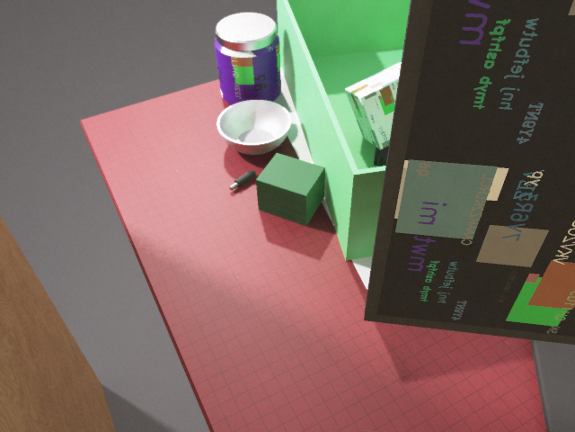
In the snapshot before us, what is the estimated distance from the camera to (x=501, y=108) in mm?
260

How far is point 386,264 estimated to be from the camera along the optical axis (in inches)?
14.10

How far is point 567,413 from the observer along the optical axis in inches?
16.99

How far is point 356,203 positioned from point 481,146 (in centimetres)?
22.3

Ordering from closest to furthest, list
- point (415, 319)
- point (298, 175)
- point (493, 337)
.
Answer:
1. point (415, 319)
2. point (493, 337)
3. point (298, 175)

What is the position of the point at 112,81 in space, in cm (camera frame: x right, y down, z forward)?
(-65.5, -50.4, 200.8)

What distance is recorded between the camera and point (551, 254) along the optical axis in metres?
0.328

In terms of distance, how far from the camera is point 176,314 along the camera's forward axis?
0.516 meters

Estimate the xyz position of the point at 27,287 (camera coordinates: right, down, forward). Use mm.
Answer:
(-376, 103, 774)

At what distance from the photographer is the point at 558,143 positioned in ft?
0.885

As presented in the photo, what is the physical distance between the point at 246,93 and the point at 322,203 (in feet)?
0.676

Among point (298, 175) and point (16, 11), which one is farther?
point (16, 11)

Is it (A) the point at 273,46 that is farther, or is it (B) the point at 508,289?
(A) the point at 273,46

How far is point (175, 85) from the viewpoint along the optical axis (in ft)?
6.488

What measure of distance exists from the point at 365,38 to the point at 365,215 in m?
0.414

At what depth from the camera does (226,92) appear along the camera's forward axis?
732 millimetres

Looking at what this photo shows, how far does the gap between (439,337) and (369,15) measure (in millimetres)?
509
